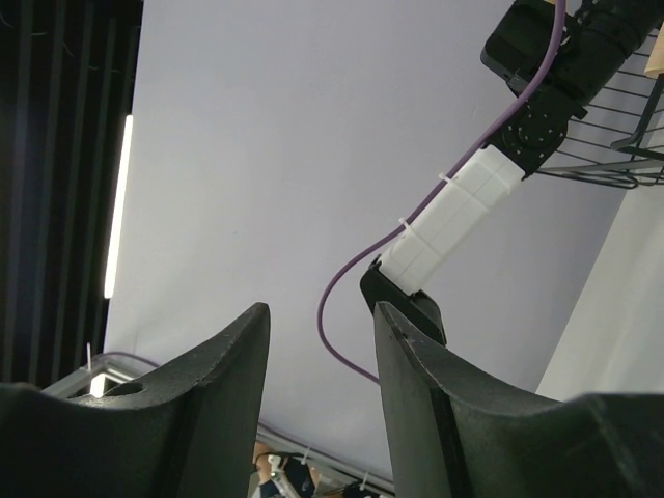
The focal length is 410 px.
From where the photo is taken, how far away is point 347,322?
83.3 cm

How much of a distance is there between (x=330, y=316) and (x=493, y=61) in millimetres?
566

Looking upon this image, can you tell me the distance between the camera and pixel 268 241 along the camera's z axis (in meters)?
0.838

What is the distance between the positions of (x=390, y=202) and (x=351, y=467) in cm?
59.0

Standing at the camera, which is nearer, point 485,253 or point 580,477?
point 580,477

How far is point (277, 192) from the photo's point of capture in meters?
0.810

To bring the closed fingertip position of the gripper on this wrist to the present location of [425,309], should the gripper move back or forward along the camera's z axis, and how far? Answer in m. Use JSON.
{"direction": "forward", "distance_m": 0.309}

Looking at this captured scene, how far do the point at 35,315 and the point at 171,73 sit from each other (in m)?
2.029

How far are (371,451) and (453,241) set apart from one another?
642 mm

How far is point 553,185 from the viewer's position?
0.682 metres

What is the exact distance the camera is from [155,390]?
68mm

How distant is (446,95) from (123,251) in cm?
76.7

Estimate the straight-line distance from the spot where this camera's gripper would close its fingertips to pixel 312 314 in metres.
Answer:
0.711

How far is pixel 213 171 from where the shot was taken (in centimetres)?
83.5

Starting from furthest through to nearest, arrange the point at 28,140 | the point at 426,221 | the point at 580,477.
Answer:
the point at 28,140, the point at 426,221, the point at 580,477

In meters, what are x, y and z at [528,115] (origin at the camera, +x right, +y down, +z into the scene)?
(0.190, -0.132, 0.390)

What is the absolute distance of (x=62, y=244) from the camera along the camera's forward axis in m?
2.202

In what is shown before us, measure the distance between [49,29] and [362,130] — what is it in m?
1.835

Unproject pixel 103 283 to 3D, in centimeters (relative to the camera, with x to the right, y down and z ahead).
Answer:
(-146.9, 20.1, 259.4)

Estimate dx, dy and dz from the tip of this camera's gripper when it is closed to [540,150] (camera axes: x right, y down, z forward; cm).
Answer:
(20.7, -11.9, 24.5)

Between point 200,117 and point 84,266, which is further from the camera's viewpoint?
point 84,266

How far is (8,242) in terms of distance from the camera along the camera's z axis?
6.307 feet

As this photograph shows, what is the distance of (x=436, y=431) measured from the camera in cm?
6.6

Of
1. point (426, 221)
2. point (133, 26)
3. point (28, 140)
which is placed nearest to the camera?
point (426, 221)

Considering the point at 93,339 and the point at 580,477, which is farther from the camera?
the point at 93,339

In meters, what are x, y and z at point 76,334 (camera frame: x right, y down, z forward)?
(-1.603, 0.515, 2.524)

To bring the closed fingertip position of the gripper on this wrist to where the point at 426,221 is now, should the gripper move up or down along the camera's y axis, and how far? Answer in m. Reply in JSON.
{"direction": "up", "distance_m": 0.053}
